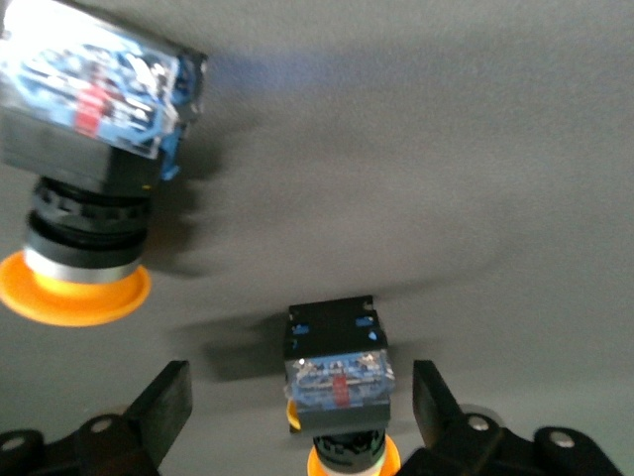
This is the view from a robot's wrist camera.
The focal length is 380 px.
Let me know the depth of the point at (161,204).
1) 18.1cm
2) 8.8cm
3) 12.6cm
3)
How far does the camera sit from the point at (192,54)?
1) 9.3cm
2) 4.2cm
1)
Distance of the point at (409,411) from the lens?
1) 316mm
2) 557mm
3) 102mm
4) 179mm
4)
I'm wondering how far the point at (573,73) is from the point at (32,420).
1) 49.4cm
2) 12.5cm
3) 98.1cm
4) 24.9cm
4)
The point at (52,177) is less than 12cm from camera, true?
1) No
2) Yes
2)
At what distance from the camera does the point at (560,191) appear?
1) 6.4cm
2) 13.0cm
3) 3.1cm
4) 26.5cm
2)
